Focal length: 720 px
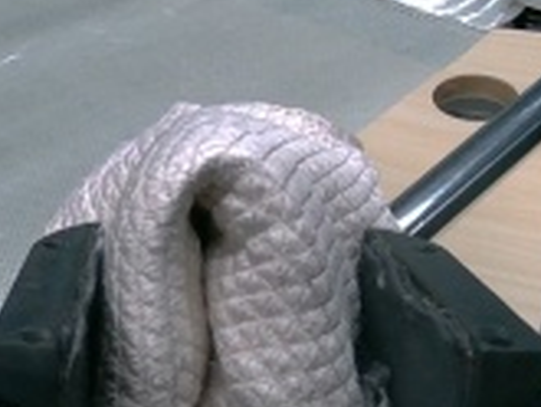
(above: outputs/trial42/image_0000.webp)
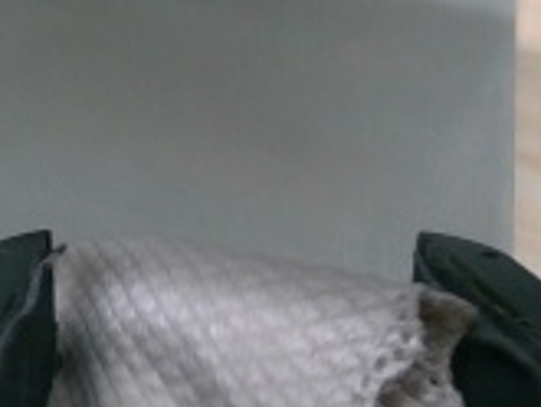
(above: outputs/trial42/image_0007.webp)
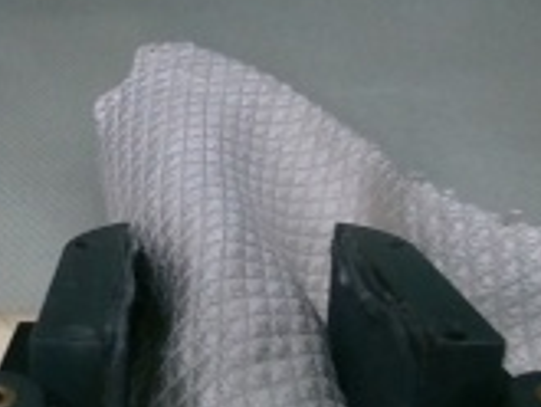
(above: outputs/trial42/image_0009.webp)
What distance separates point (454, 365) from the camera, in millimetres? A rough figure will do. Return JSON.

{"estimate_mm": 71}

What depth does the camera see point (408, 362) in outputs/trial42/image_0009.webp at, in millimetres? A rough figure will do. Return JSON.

{"estimate_mm": 72}

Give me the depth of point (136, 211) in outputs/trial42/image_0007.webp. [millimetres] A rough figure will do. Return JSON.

{"estimate_mm": 158}

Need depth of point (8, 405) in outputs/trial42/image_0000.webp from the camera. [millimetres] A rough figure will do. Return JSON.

{"estimate_mm": 66}

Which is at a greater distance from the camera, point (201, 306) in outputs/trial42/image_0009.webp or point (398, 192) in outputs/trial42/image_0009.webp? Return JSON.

{"estimate": "point (398, 192) in outputs/trial42/image_0009.webp"}

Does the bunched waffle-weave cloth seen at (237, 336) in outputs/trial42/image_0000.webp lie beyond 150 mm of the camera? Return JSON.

{"estimate": false}

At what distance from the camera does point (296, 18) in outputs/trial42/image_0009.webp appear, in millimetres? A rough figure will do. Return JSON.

{"estimate_mm": 169}

